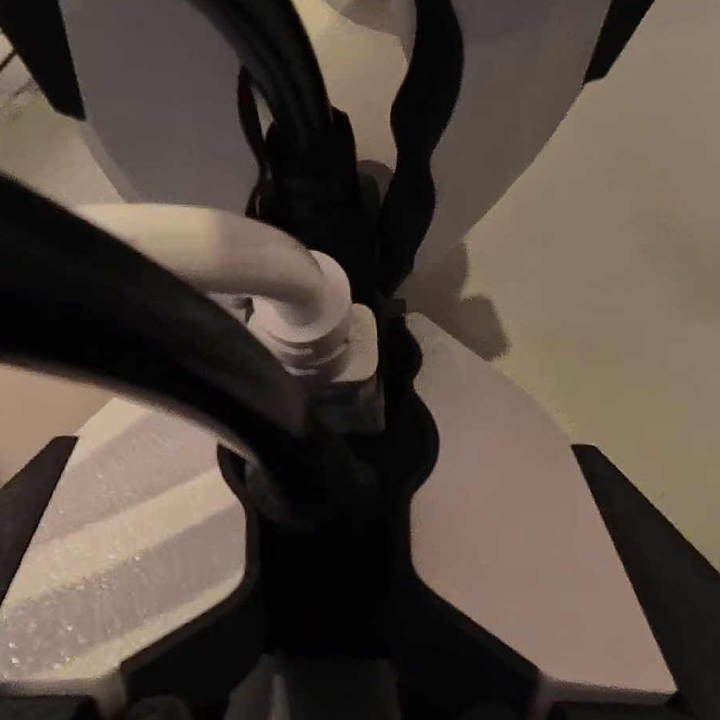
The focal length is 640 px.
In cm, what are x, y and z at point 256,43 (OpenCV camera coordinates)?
(-1.2, -3.5, 7.1)

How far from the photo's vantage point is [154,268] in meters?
0.046

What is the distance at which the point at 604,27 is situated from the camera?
0.094 meters

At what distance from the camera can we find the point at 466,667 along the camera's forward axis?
0.067 metres

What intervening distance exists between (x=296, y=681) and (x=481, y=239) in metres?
0.126

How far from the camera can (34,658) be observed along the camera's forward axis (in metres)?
0.062

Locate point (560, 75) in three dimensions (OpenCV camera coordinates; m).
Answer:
(0.030, -0.043, 0.099)

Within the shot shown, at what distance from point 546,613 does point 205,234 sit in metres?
0.054

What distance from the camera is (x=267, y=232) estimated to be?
6.9 centimetres

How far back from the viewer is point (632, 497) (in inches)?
3.41

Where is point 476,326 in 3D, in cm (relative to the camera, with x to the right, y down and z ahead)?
(3.1, -0.9, 17.6)

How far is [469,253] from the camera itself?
0.184 metres

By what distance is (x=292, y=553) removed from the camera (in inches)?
4.42

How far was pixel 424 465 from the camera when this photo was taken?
92mm
